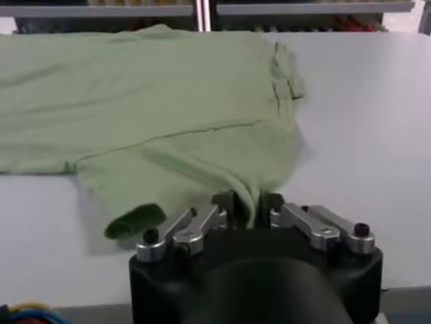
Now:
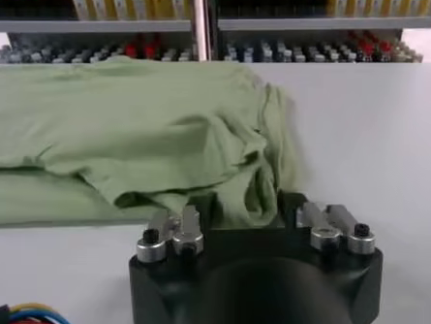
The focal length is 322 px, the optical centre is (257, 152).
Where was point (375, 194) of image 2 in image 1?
[343, 105]
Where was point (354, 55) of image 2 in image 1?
hidden
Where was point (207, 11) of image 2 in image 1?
out of view
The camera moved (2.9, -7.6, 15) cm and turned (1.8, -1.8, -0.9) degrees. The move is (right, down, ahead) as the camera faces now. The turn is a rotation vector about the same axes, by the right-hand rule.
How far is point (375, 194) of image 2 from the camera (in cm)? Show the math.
Match in image 1: (343, 105)
Lens distortion: small
Corrected for the turn = (343, 105) rotated by (-1.8, 1.8, 0.9) degrees = (354, 116)
Shift in y = 116 − 194 = -78 px
Pixels from centre = 116 − 152 = -36 px
Depth = (focal length × move down − pixels from centre × move ahead) ÷ shift = (322 × (-7.6) − (-36) × 15) ÷ (-78) = (-2447.2 − (-540)) ÷ (-78) = -1907.2 ÷ (-78) = 24.5 cm
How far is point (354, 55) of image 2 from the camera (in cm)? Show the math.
Match in image 1: hidden, so can't triangulate
Depth by eye ≈ 132.9 cm
